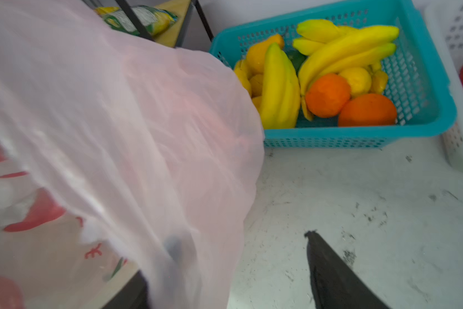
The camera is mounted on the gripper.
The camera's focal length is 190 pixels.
> Imagine wiping the image blank with a sideways stroke beginning at the left border. Does the toy fruits near (327, 95) vanish ahead of the centre point?
no
> Cropping away the half of the image with the part of the teal basket near (428, 90), which half would be kept, left or right?
left
> When the toy fruits near (327, 95) is dragged toward the photo's centre, which side of it trails, right or left?
right
